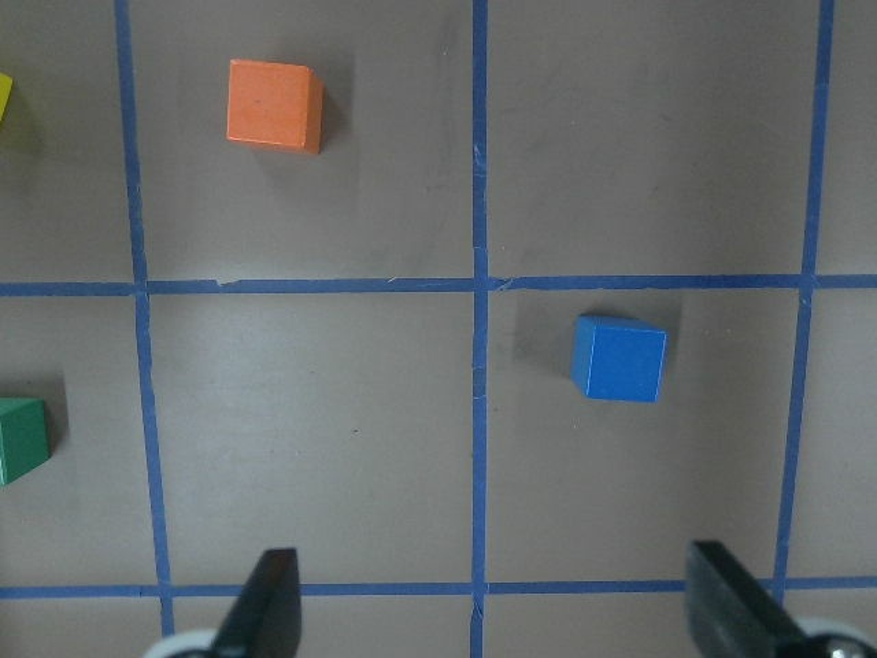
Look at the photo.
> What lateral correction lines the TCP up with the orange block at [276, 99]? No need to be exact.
11 centimeters left to line up with the orange block at [276, 99].
